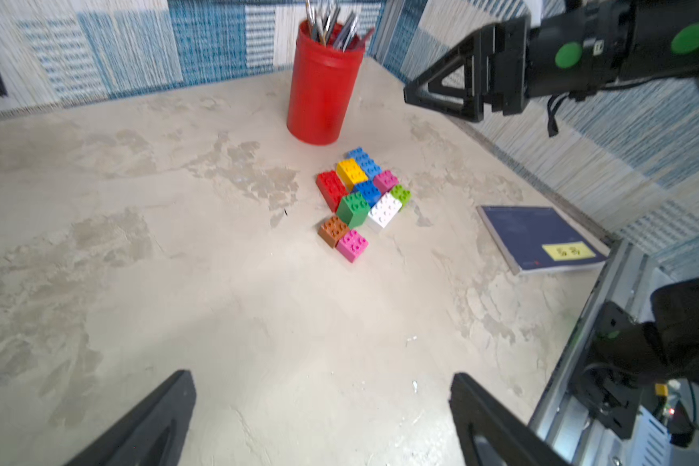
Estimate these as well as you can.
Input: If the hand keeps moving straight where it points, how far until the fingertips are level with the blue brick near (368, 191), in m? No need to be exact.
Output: Approximately 0.32 meters
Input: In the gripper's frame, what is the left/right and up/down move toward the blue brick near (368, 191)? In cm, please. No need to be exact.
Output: Right by 6 centimeters, then down by 4 centimeters
